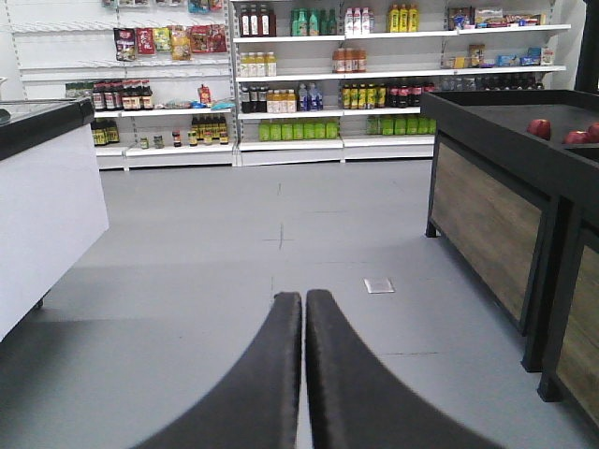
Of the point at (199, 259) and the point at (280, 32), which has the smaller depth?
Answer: point at (199, 259)
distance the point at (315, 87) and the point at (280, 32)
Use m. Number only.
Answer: 0.58
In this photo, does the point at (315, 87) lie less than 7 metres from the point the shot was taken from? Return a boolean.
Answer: true
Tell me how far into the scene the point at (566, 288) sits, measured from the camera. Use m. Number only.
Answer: 1.24
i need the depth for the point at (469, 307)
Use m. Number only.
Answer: 1.86
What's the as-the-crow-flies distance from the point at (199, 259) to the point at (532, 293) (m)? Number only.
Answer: 1.52
